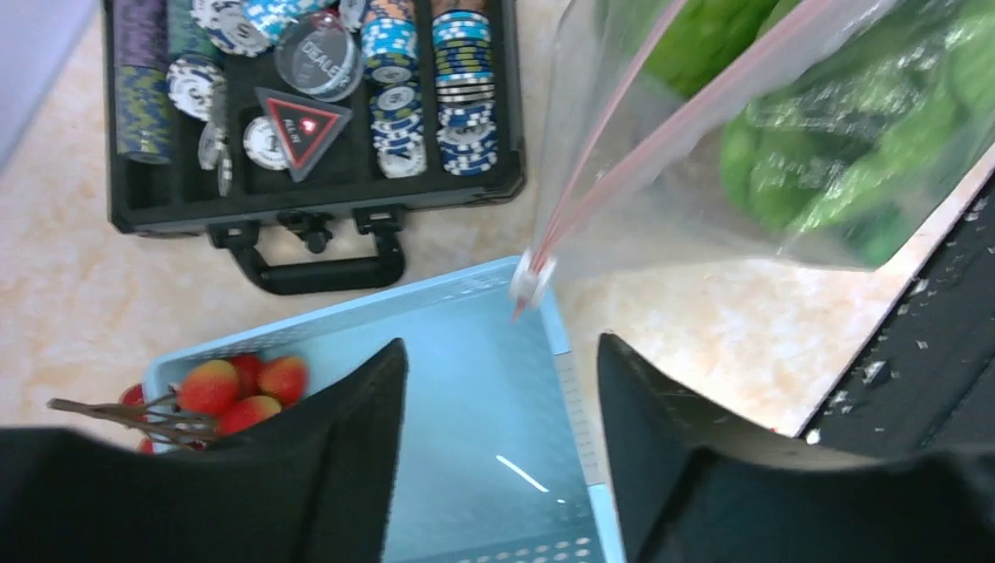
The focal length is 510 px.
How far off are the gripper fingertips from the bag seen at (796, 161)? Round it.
9 centimetres from the fingertips.

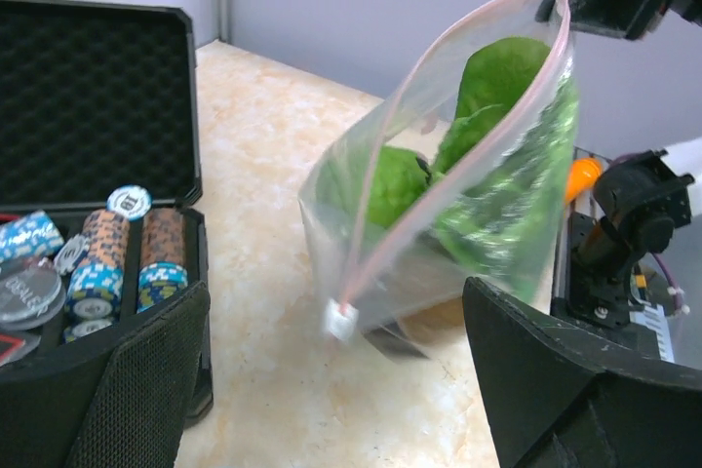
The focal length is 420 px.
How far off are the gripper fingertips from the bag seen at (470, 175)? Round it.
7 centimetres from the fingertips.

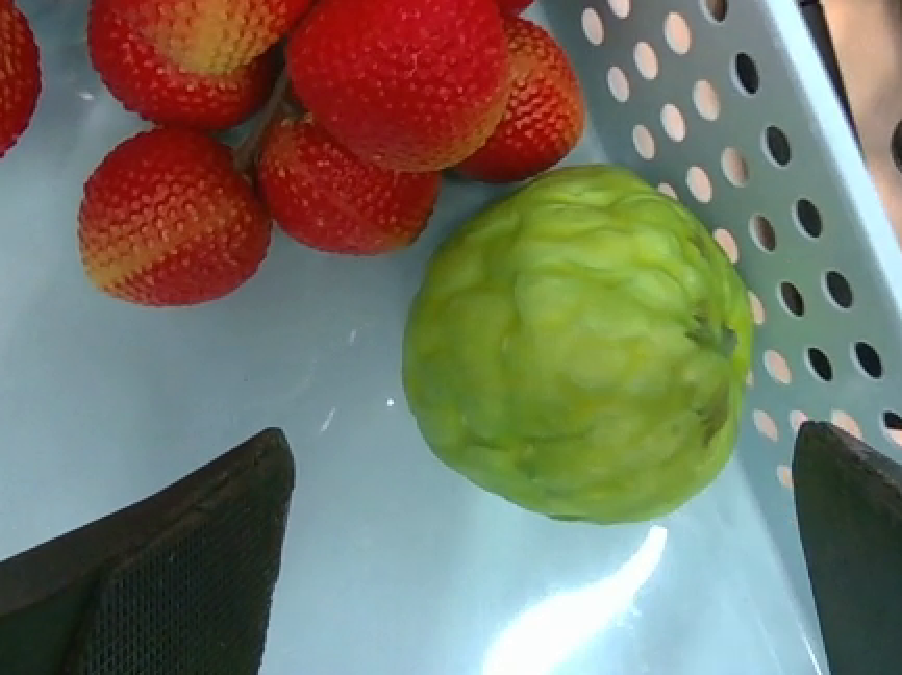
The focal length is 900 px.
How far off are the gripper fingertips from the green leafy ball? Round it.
2 centimetres from the fingertips.

